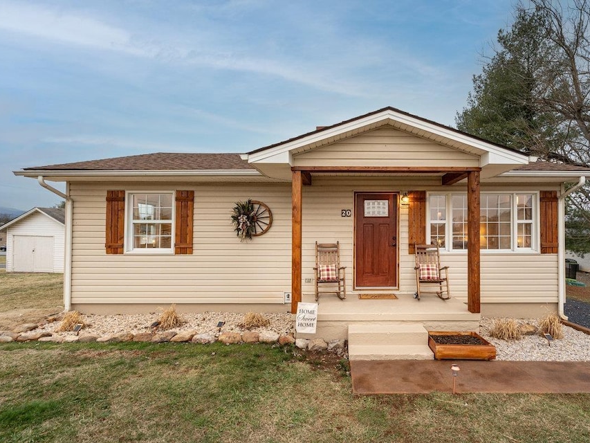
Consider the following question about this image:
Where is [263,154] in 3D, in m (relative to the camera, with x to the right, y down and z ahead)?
(-0.46, -0.98, 4.31)

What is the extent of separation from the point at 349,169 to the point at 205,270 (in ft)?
11.3

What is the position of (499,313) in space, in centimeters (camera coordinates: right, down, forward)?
(400, 180, 564)

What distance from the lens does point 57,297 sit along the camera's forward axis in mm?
8061

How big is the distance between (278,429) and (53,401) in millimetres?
2223

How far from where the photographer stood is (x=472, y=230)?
14.6 ft

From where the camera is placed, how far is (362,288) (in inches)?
225

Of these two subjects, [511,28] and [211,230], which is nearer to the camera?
[211,230]

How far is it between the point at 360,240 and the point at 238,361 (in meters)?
3.18

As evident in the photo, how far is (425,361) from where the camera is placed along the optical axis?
3676 mm

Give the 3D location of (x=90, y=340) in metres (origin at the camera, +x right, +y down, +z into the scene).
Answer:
(-3.08, 1.79, 4.53)

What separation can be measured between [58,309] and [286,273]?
471 centimetres

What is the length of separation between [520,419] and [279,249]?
13.8 feet

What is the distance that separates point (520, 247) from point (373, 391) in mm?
4780

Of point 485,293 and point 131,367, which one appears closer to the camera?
point 131,367

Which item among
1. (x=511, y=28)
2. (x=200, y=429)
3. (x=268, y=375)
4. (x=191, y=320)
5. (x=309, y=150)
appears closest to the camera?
(x=200, y=429)

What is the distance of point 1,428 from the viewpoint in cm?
248

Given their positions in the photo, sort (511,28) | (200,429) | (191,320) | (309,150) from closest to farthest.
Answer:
(200,429), (309,150), (191,320), (511,28)

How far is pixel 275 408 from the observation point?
2.75 m

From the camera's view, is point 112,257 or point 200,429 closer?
point 200,429

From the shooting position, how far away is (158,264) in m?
5.86

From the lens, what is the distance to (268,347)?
13.8ft

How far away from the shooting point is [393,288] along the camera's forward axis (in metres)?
5.69
